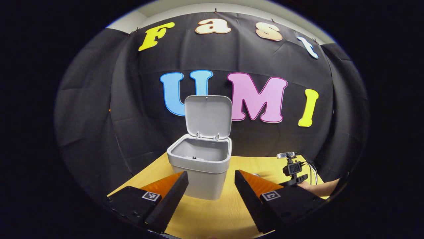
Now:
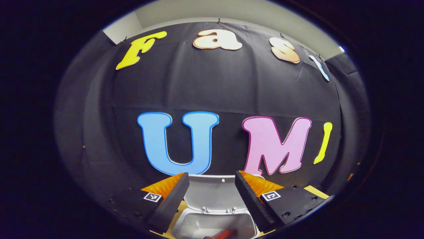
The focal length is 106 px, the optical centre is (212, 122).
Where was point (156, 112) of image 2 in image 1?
[173, 72]
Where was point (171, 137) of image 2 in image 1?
[182, 86]
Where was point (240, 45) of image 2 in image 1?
[229, 29]
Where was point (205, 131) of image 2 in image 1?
[204, 81]
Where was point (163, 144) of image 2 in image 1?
[177, 92]
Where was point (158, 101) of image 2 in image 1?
[174, 66]
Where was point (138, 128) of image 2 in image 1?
[160, 84]
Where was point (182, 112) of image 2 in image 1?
[190, 71]
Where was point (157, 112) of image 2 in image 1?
[174, 72]
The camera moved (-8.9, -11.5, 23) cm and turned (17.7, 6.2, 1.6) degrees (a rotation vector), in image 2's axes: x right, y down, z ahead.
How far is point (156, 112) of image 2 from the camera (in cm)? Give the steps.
Same point in image 1: (173, 72)
Lens distortion: too large to triangulate
Estimated depth ~ 36.5 cm
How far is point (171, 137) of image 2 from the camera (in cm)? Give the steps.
Same point in image 1: (182, 86)
Lens distortion: too large to triangulate
Estimated depth ~ 37.8 cm
